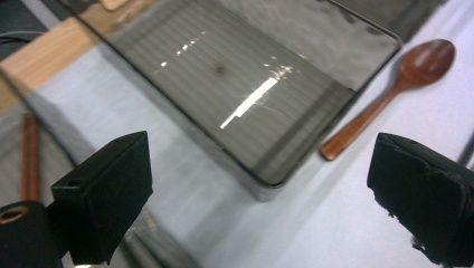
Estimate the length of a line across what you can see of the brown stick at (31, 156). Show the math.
Actual size ≈ 1.7 cm
Edges: (21, 156), (39, 156)
Apparent size = 39 - 21 = 18 px
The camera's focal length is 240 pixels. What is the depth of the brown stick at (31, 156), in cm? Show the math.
Distance = focal length × actual size / apparent size = 240 × 1.7 / 18 = 22.7 cm
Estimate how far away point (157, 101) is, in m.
0.26
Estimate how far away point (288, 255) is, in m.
0.20
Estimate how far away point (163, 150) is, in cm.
23.4
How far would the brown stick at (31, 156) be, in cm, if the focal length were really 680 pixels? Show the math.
Distance = focal length × actual size / apparent size = 680 × 1.7 / 18 = 64.2 cm
